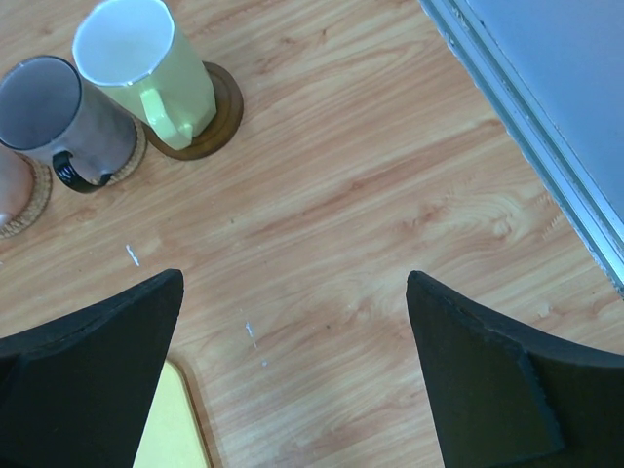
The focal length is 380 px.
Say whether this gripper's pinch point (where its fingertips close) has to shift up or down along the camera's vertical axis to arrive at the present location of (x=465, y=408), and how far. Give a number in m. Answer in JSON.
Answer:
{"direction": "down", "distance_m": 0.025}

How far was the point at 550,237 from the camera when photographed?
31.9 cm

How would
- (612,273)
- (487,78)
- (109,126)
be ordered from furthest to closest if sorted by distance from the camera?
(487,78), (109,126), (612,273)

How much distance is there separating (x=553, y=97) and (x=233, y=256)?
33.6cm

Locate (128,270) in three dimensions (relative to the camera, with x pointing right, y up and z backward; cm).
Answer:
(-18.0, -3.9, -37.4)

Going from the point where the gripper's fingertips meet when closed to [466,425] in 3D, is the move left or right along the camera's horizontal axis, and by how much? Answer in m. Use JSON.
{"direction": "right", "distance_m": 0.046}

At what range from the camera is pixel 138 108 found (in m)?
0.306

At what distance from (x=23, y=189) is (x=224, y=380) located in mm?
288

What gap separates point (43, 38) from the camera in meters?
0.460

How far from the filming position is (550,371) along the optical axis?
6.2 centimetres

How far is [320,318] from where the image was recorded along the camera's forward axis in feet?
1.097

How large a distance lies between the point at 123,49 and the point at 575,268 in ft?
1.338

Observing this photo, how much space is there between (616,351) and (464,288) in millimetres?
120

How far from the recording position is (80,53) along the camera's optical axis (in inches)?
11.34

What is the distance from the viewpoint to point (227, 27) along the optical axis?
16.61 inches

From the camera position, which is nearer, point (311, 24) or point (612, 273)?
point (612, 273)

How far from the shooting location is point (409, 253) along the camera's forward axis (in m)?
0.335

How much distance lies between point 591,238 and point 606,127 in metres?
0.094

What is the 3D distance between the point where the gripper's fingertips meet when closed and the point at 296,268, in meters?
0.199

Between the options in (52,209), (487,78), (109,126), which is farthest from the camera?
(52,209)

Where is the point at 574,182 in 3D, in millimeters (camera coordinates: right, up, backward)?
(239, 44, -338)

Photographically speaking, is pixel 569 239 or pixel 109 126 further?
pixel 109 126

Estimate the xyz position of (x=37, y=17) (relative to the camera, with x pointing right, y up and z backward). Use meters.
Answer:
(-0.340, 0.268, -0.470)

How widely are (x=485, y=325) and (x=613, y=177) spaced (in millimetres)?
331

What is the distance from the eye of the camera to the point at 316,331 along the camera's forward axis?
33.2 cm

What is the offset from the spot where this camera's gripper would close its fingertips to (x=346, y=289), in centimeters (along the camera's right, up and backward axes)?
(3.9, -3.1, -18.8)

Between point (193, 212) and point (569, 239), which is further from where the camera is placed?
point (193, 212)
